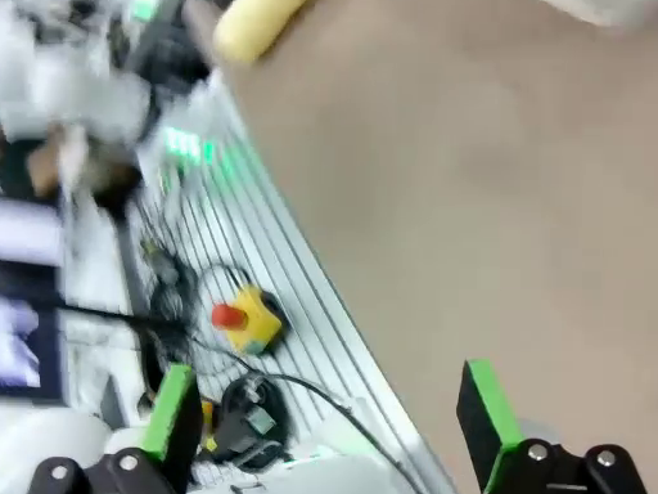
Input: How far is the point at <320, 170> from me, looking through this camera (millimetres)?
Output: 468 mm.
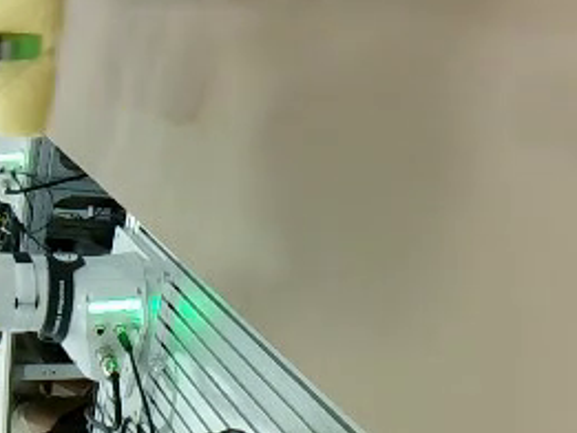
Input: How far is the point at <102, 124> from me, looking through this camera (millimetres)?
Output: 943 mm.
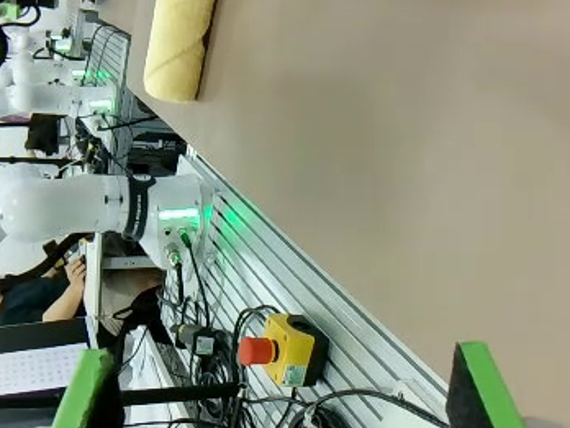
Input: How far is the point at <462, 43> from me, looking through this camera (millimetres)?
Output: 354 mm.
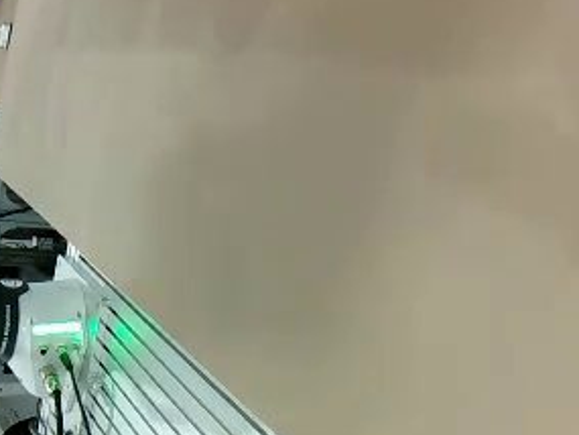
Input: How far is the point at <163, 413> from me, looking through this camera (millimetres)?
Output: 887 mm.
